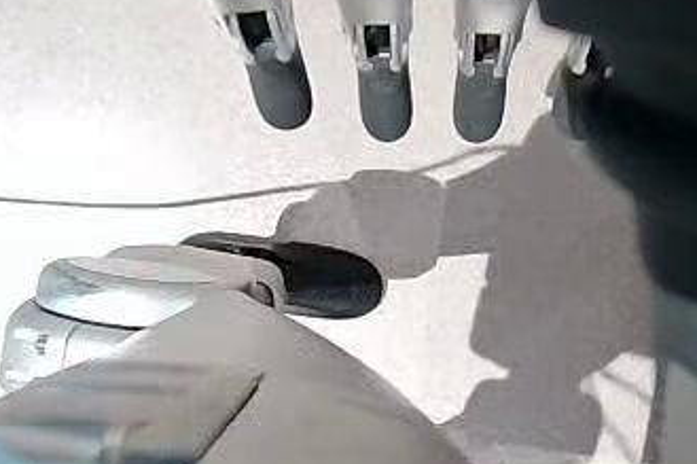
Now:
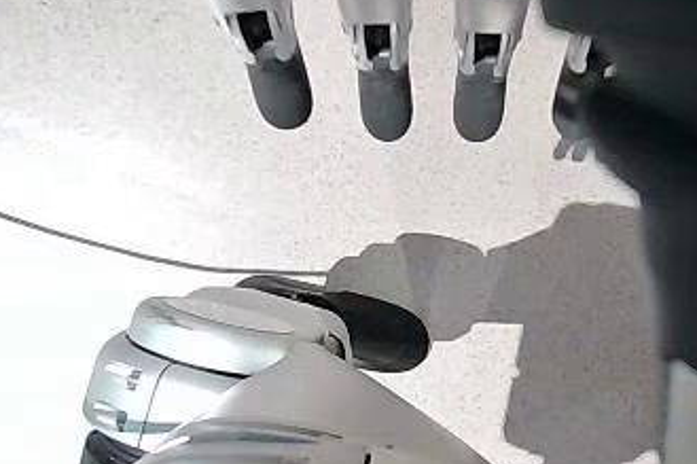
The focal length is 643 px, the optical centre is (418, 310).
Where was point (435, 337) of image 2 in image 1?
[395, 276]
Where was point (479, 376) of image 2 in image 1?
[445, 304]
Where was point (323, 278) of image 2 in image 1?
[268, 230]
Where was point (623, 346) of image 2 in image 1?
[581, 255]
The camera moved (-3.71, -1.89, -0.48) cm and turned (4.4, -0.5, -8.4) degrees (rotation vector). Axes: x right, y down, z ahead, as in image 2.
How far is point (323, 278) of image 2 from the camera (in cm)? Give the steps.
Same point in image 1: (268, 230)
Lens distortion: small
Corrected for the turn = (268, 230) rotated by (-4.4, 0.5, 8.4) degrees = (285, 259)
Disparity in x = 285 − 323 = -38 px
Pixels from centre = 285 − 418 = -133 px
Depth = (focal length × move right − pixels from centre × move ahead) / disparity = (643 × (-3.71) − (-133) × (-0.48)) / (-38) = (-2385.53 − 63.84) / (-38) = -2449.37 / (-38) = 64.5 cm
